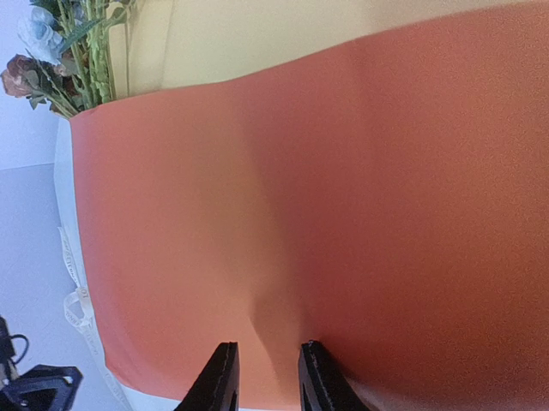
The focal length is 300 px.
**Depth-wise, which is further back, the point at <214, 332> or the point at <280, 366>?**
point at <214, 332>

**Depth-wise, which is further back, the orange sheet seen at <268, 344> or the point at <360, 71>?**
orange sheet seen at <268, 344>

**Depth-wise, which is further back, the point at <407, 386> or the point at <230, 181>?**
point at <230, 181>

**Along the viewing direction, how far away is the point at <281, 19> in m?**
0.082

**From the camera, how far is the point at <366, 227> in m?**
0.074

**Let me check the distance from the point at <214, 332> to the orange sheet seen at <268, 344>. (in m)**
0.036

